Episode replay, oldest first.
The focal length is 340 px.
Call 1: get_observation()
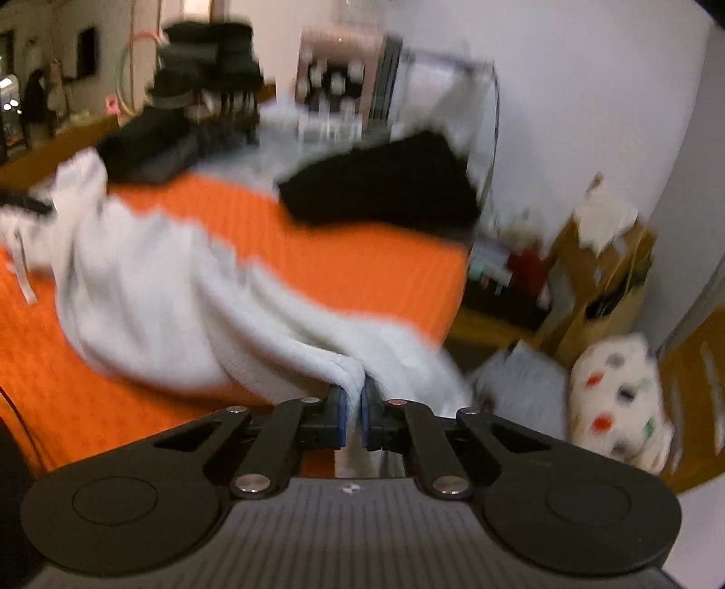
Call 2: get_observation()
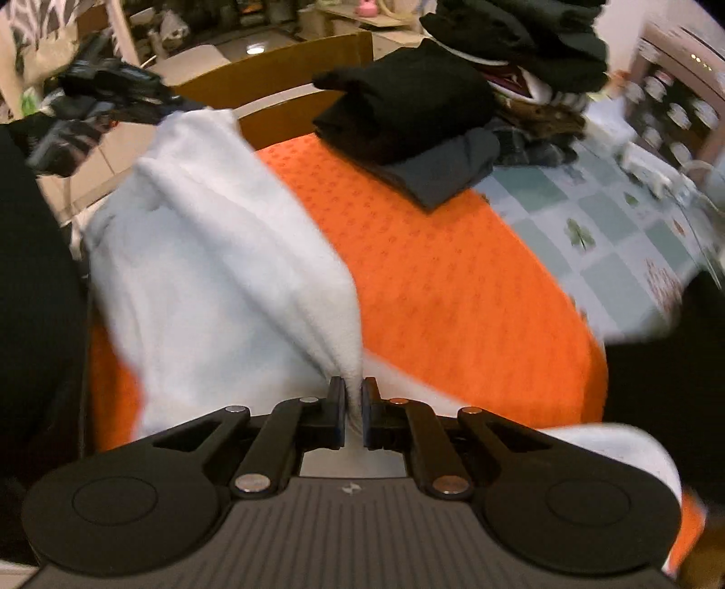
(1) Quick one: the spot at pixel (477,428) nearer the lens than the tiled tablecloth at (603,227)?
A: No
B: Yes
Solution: B
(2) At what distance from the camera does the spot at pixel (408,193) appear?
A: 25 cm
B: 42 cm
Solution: B
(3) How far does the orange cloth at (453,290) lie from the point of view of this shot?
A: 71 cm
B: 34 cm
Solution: B
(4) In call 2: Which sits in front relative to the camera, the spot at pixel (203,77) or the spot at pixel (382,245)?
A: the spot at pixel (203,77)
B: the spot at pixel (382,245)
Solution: B
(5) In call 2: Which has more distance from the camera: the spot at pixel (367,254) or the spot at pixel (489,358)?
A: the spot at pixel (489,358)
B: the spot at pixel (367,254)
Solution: B
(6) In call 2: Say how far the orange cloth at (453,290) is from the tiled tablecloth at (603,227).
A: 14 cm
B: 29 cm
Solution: B
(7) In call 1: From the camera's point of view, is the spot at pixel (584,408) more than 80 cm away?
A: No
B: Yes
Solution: A
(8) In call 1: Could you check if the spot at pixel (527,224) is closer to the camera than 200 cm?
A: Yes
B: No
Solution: A
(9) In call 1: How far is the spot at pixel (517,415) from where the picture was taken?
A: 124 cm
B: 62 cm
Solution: B
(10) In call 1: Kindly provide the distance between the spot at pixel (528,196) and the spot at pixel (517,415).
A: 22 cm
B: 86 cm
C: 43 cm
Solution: B
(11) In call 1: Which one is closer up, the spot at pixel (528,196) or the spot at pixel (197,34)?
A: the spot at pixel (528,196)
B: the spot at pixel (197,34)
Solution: B
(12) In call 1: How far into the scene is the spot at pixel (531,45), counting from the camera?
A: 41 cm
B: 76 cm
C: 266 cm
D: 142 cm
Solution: B
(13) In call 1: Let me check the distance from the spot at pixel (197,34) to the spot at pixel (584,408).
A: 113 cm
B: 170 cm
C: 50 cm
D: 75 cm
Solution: A
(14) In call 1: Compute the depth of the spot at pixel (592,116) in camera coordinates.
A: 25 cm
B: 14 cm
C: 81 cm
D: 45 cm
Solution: C
